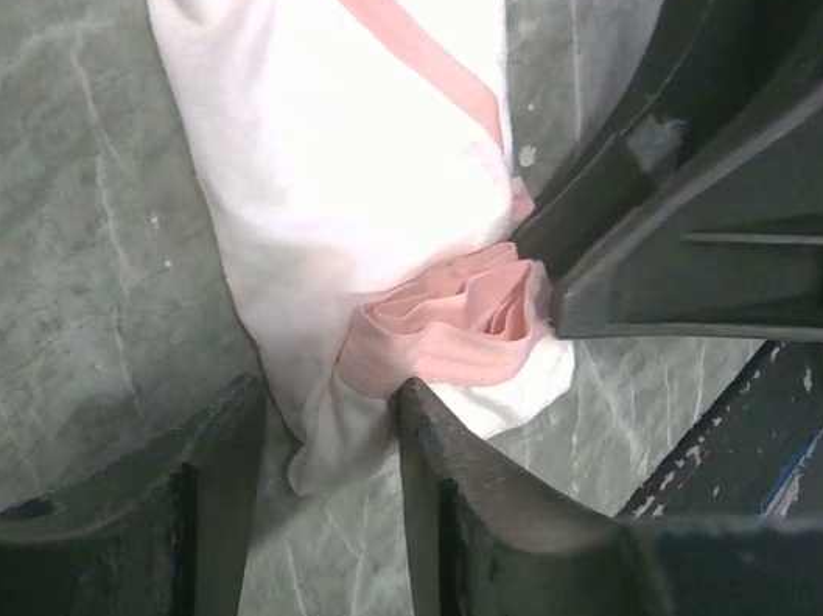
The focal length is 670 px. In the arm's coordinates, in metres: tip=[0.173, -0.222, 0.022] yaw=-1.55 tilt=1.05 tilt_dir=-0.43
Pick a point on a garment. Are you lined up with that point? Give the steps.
Garment: pixel (330, 31)
Going straight down, the gripper lands at: (326, 386)
Error right in the picture ≈ -0.007 m
Error up in the picture ≈ 0.073 m
Picture right, in the arm's axes = (cos(yaw), sin(yaw)) = (cos(-1.55), sin(-1.55)) = (0.021, -1.000)
Picture up, in the arm's axes = (-sin(yaw), cos(yaw)) = (1.000, 0.021)
Move = error right · picture right + error up · picture up = -0.007 · (0.021, -1.000) + 0.073 · (1.000, 0.021) = (0.073, 0.009) m
Target = tip + move = (0.173, -0.222) + (0.073, 0.009) = (0.246, -0.213) m
Length of the move = √(0.073² + 0.009²) = 0.074 m
Lined up (within 0.02 m)? 0.074 ≥ 0.02, so no
